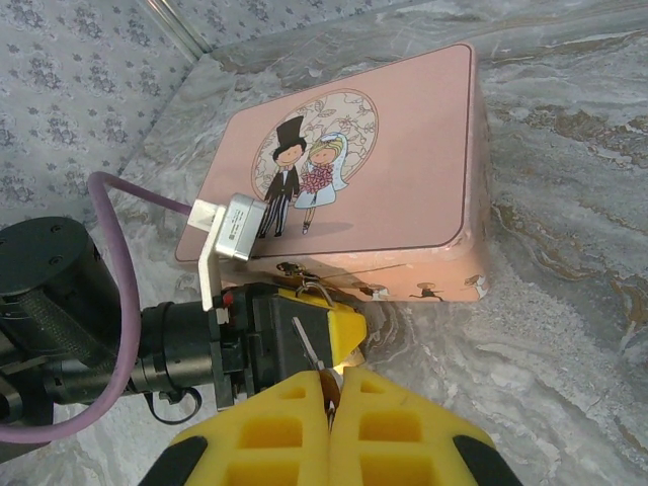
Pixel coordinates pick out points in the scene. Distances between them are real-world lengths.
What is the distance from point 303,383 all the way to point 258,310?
153mm

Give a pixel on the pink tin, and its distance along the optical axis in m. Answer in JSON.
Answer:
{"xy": [390, 152], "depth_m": 0.269}

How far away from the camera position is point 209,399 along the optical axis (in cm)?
35.1

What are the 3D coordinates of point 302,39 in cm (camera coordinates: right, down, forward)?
(-3.6, -30.7, 59.7)

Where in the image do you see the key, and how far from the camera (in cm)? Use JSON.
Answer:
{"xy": [327, 383], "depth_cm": 8.4}

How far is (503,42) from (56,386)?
0.460 m

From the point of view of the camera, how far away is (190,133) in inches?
24.49

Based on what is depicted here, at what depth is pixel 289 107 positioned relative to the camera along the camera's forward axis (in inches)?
14.01

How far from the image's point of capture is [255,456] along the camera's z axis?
59mm

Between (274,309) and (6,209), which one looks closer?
(274,309)

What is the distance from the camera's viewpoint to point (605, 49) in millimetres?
329

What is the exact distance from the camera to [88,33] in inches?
25.40

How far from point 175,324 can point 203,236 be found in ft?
0.323

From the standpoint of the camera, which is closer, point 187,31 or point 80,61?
point 80,61

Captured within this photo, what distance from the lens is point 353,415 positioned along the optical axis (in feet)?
0.232

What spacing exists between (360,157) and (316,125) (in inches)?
2.54

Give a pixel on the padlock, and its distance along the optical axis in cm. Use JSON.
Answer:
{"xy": [320, 294], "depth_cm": 28.5}

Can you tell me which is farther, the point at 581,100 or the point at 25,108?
the point at 25,108

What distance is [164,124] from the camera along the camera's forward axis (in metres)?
0.690

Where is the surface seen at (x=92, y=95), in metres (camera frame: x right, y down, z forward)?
(-0.395, -0.248, 0.662)
